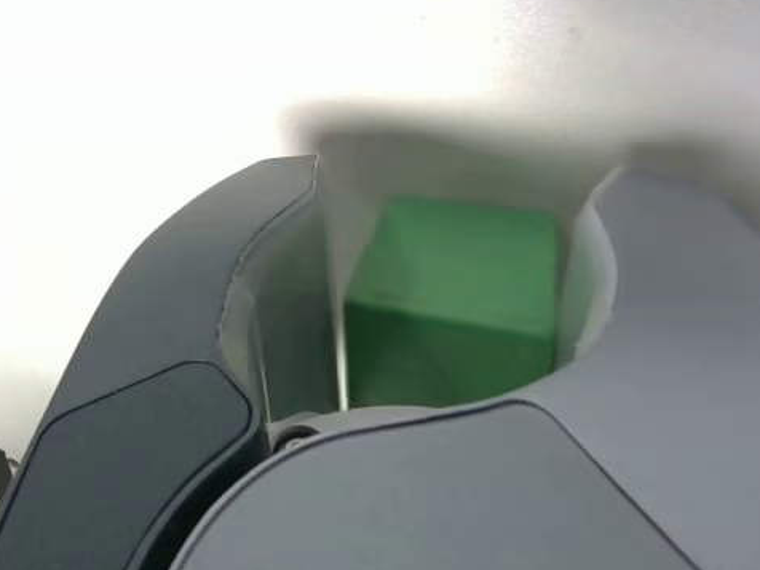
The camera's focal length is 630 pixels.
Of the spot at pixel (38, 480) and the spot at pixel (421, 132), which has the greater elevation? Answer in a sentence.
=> The one that's higher is the spot at pixel (38, 480).
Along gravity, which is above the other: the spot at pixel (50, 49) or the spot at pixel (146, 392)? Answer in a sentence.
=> The one that's higher is the spot at pixel (146, 392).
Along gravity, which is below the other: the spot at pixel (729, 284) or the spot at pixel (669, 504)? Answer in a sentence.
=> Of the spot at pixel (729, 284) and the spot at pixel (669, 504), the spot at pixel (729, 284) is lower.
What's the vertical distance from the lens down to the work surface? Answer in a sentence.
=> The lens's height over the work surface is 5.0 in.
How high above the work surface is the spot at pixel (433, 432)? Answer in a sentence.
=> Measured up from the work surface, the spot at pixel (433, 432) is at 3.5 in.
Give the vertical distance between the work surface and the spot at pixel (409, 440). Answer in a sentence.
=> Measured up from the work surface, the spot at pixel (409, 440) is at 3.6 in.
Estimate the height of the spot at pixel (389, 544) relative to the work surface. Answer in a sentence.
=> The spot at pixel (389, 544) is 4.0 in above the work surface.
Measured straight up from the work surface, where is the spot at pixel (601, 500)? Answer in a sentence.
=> The spot at pixel (601, 500) is 3.6 in above the work surface.
